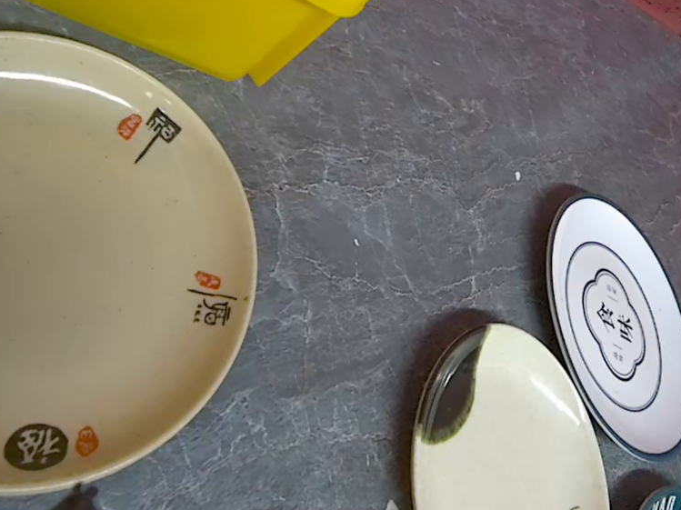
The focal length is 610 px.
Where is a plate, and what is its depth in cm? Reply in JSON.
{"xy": [0, 250], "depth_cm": 21.4}
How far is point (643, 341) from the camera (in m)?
0.480
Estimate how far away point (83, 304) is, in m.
0.225
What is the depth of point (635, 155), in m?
0.611
